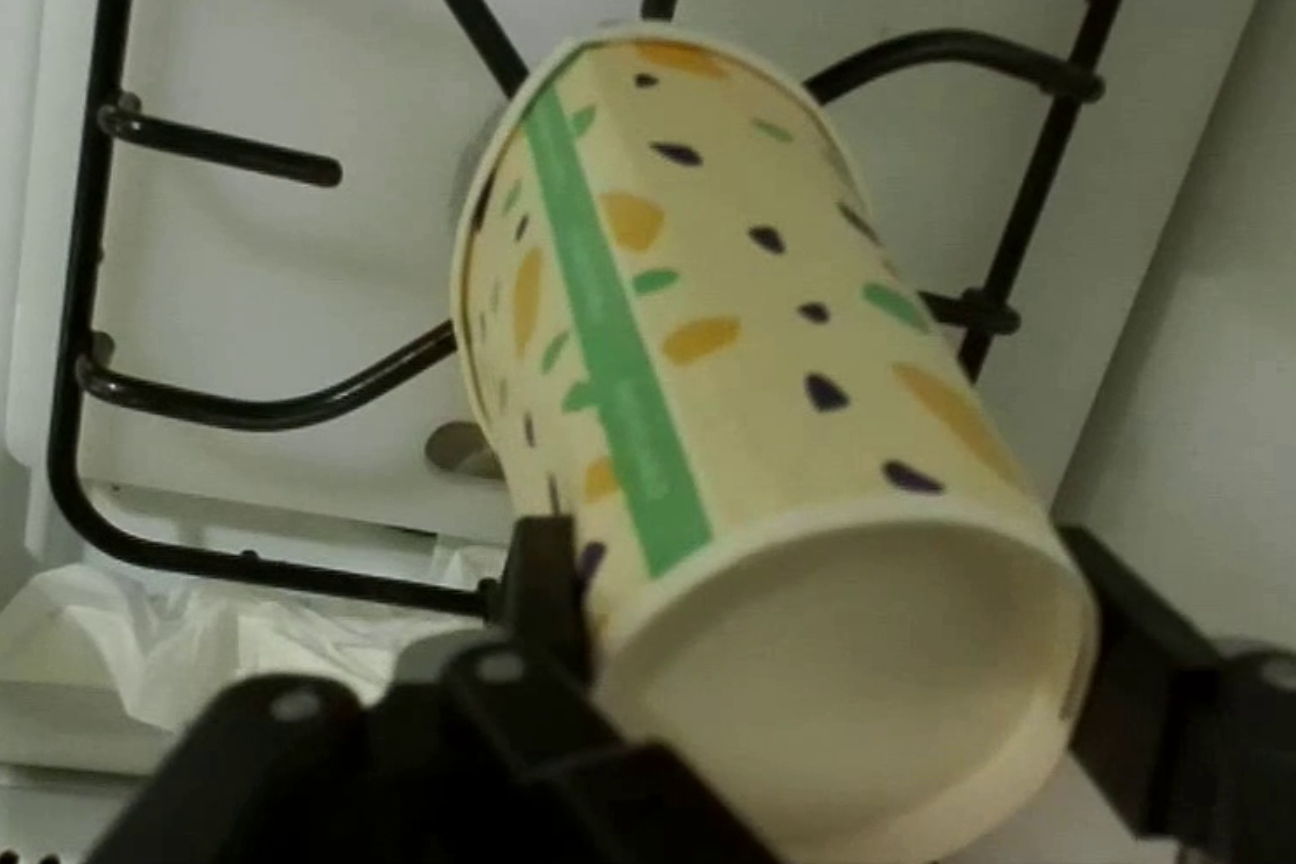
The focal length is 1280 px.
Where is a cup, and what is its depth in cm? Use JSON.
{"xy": [718, 391], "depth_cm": 14.9}
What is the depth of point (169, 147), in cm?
26.5
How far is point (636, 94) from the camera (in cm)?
19.8
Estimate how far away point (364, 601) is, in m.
0.345
